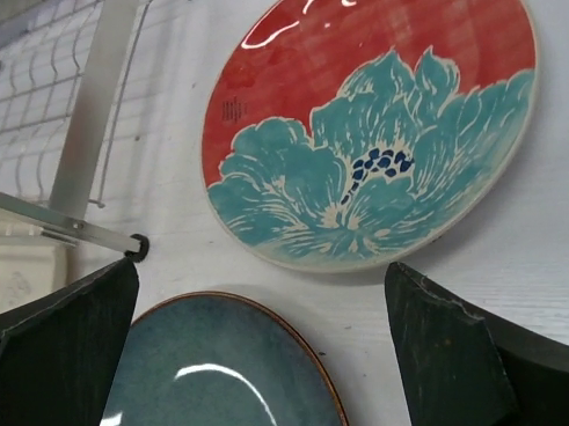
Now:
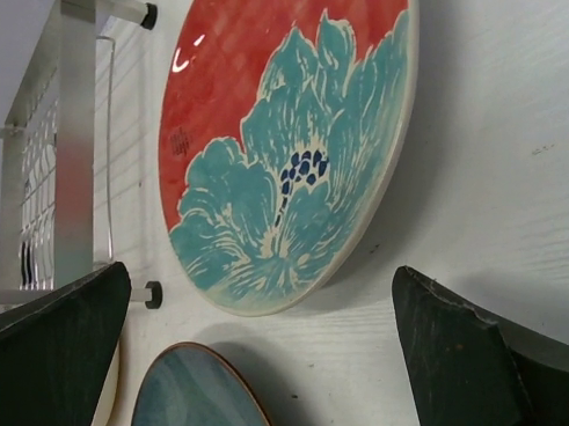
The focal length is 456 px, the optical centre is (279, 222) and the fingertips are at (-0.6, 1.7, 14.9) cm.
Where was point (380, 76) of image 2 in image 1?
[485, 110]
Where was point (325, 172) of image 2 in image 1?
[408, 170]
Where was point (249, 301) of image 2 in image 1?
[314, 260]
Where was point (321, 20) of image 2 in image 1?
[424, 53]
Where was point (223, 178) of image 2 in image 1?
[278, 153]
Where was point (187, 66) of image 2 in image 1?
[259, 47]
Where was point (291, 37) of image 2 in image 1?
[387, 57]
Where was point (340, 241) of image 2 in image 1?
[435, 222]
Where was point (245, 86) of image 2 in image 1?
[323, 81]
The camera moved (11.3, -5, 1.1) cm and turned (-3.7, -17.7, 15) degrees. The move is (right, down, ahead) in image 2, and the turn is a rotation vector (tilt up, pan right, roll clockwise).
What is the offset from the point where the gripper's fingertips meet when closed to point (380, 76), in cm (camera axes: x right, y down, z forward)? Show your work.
Match in image 1: (485, 110)
Lens distortion: small
With the camera's turn undone = (485, 110) rotated by (3.7, 17.7, -15) degrees = (642, -33)
Shift in x = 642 - 380 = 262 px
Pixels from centre = 642 - 279 = 363 px
Depth = (focal length · move right - pixels from centre · move ahead) / shift = (456 · 11.3 - 363 · 1.1) / 262 = (5152.8 - 399.3) / 262 = 4753.5 / 262 = 18.1 cm
Right of the camera = (x - centre x) · depth / focal length = (380 - 279) · 18.1 / 456 = 4.0 cm
Down from the camera = (y - centre y) · depth / focal length = (76 - 222) · 18.1 / 456 = -5.8 cm
Offset = (right, down, depth) - fingertips = (4.0, -5.8, 18.1) - (-0.6, 1.7, 14.9) = (4.6, -7.5, 3.2) cm
Between the fingers? no
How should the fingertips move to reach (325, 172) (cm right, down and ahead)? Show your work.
Match in image 1: (408, 170)
Lens distortion: small
With the camera's turn undone = (408, 170) rotated by (3.7, 17.7, -15) degrees = (555, 73)
Shift in x = 555 - 325 = 230 px
Pixels from centre = 555 - 279 = 276 px
Depth = (focal length · move right - pixels from centre · move ahead) / shift = (456 · 11.3 - 276 · 1.1) / 230 = (5152.8 - 303.6) / 230 = 4849.2 / 230 = 21.1 cm
Right of the camera = (x - centre x) · depth / focal length = (325 - 279) · 21.1 / 456 = 2.1 cm
Down from the camera = (y - centre y) · depth / focal length = (172 - 222) · 21.1 / 456 = -2.3 cm
Offset = (right, down, depth) - fingertips = (2.1, -2.3, 21.1) - (-0.6, 1.7, 14.9) = (2.7, -4.0, 6.2) cm
Between the fingers? no
